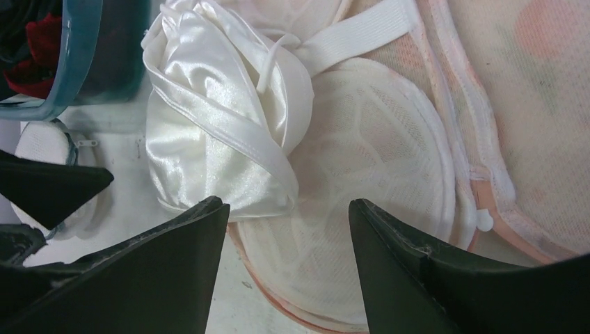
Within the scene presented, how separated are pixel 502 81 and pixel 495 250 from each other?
0.275ft

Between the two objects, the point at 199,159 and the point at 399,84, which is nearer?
the point at 399,84

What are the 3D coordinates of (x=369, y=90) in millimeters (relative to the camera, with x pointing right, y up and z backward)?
(43, 43, -169)

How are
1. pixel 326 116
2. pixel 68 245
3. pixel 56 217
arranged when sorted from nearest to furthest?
pixel 326 116
pixel 56 217
pixel 68 245

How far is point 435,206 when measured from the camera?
149 mm

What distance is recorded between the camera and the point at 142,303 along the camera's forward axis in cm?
6.8

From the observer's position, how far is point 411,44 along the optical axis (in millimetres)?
154

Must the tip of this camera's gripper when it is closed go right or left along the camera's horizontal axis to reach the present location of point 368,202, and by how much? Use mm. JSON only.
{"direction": "right", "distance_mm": 36}

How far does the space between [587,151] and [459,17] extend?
86 millimetres

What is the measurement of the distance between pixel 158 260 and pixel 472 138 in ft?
0.457

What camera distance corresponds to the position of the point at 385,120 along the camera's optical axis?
0.553ft

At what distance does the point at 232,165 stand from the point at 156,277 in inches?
4.01

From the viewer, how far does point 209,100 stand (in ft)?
0.552

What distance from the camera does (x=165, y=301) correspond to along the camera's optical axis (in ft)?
0.265

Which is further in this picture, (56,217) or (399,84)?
(56,217)

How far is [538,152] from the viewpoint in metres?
0.139

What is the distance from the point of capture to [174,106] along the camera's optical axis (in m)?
0.181

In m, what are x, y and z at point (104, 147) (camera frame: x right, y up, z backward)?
(-0.240, 0.024, -0.382)

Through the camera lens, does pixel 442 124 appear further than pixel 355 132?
No

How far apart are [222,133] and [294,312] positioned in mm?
113

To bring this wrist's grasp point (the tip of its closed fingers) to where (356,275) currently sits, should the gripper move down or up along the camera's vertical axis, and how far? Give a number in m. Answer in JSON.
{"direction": "down", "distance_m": 0.044}

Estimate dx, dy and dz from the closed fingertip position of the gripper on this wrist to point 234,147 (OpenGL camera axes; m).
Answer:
(-0.028, 0.028, -0.011)

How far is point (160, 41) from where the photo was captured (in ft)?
0.650

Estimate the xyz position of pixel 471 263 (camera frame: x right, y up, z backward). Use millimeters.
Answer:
(40, -22, -67)

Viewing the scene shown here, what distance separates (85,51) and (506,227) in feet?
1.032

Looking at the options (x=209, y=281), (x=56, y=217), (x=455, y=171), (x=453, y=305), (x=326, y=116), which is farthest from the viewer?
(x=56, y=217)

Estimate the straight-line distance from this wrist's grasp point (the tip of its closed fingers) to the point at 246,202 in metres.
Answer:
0.034
